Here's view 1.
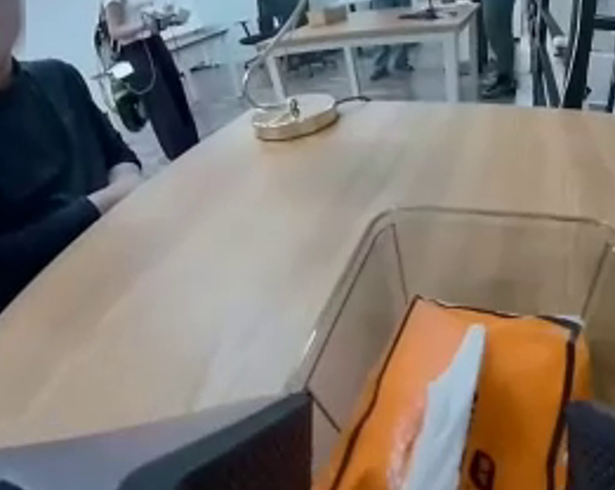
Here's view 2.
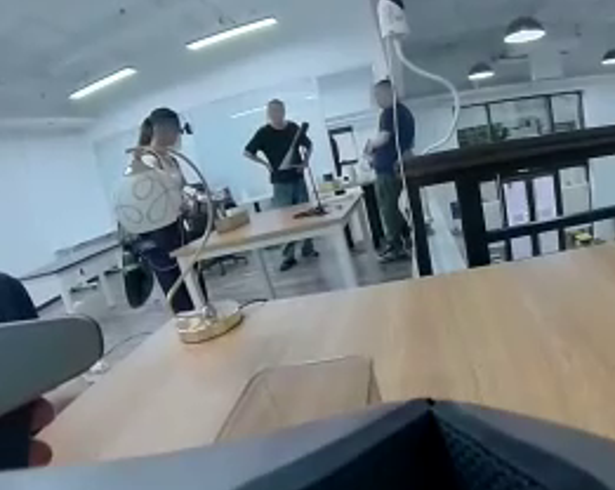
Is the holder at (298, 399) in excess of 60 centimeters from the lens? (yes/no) no
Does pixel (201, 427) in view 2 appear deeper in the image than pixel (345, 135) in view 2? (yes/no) no
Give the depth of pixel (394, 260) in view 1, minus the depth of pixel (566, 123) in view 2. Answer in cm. -456.2
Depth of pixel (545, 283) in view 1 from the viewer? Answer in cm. 16.8
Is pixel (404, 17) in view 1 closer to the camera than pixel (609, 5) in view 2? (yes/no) yes
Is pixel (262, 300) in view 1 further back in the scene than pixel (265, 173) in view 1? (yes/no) no
